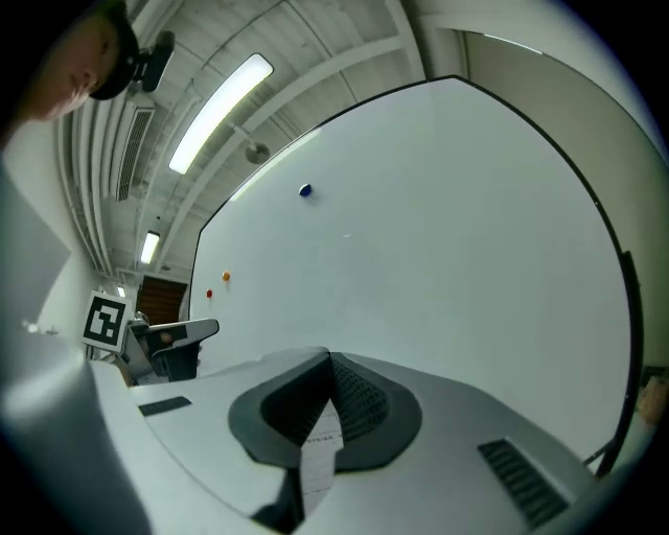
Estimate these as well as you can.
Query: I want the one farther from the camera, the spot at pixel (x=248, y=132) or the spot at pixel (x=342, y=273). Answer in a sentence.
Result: The spot at pixel (x=248, y=132) is more distant.
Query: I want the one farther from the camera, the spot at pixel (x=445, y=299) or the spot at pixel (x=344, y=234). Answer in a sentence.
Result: The spot at pixel (x=344, y=234) is more distant.
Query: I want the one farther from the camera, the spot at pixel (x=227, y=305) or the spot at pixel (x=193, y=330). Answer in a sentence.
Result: The spot at pixel (x=227, y=305) is more distant.
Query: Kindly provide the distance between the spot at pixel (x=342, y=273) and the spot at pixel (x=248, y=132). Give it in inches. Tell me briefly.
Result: Around 63.2 in.
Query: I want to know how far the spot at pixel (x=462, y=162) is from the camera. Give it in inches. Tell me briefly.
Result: 6.6 in, roughly.
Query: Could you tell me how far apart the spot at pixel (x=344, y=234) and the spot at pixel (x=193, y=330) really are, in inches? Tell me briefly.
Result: Somewhere around 10.0 in.
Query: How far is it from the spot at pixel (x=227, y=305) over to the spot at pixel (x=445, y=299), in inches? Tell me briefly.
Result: Around 17.5 in, point to point.
